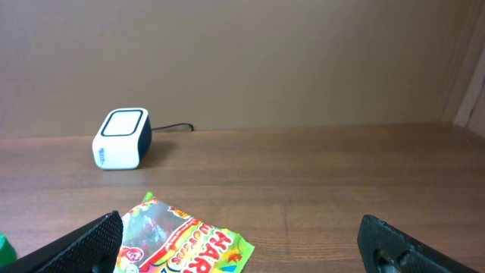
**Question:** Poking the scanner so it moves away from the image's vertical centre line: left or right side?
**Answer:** right

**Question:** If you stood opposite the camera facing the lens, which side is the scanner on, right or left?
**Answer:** right

